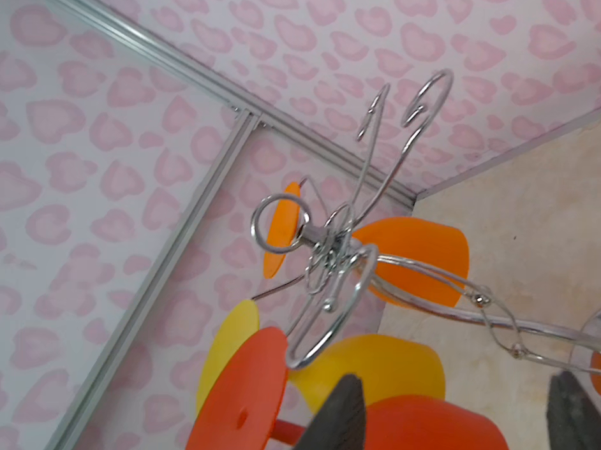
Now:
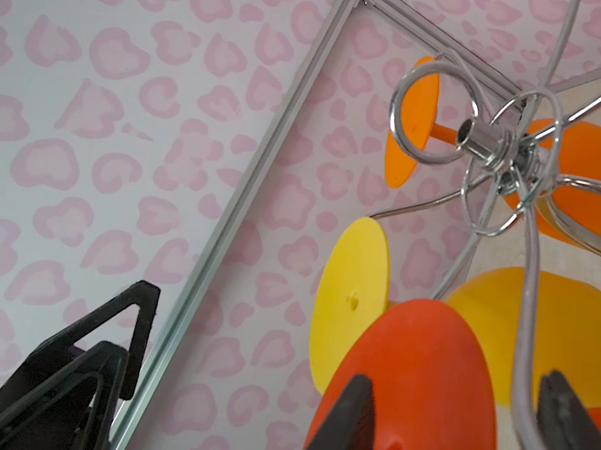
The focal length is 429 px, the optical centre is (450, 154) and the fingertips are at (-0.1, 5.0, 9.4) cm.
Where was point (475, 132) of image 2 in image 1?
[306, 231]
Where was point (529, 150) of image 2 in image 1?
[341, 238]
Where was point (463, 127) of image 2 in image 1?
[300, 229]
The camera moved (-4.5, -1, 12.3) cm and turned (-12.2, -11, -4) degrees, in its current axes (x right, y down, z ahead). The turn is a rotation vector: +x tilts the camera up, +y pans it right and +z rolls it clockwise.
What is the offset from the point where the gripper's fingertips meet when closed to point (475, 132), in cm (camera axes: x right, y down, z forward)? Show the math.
Same point in image 1: (306, 231)
Lens distortion: small
Corrected for the turn = (306, 231) rotated by (12.2, 11, 4) degrees = (393, 130)
Shift in x = 393 − 475 = -82 px
Pixels from centre = 393 − 450 = -57 px
Depth = (focal length × move right − pixels from centre × move ahead) / shift = (429 × (-4.5) − (-57) × 12.3) / (-82) = (-1930.5 − (-701.1)) / (-82) = -1229.4 / (-82) = 15.0 cm
Right of the camera = (x − centre x) × depth / focal length = (475 − 450) × 15.0 / 429 = 0.9 cm
Down from the camera = (y − centre y) × depth / focal length = (132 − 154) × 15.0 / 429 = -0.8 cm
From the fingertips = (right, down, depth) − fingertips = (0.9, -0.8, 15.0) − (-0.1, 5.0, 9.4) = (1.0, -5.8, 5.6) cm
Between the fingers? no
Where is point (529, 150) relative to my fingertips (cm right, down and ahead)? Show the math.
Same point in image 1: (341, 238)
Lens distortion: small
Corrected for the turn = (341, 238) rotated by (12.2, 11, 4) degrees = (425, 140)
Shift in x = 425 − 529 = -104 px
Pixels from centre = 425 − 450 = -25 px
Depth = (focal length × move right − pixels from centre × move ahead) / shift = (429 × (-4.5) − (-25) × 12.3) / (-104) = (-1930.5 − (-307.5)) / (-104) = -1623 / (-104) = 15.6 cm
Right of the camera = (x − centre x) × depth / focal length = (529 − 450) × 15.6 / 429 = 2.9 cm
Down from the camera = (y − centre y) × depth / focal length = (150 − 154) × 15.6 / 429 = -0.1 cm
From the fingertips = (right, down, depth) − fingertips = (2.9, -0.1, 15.6) − (-0.1, 5.0, 9.4) = (3.0, -5.1, 6.2) cm
Between the fingers? no
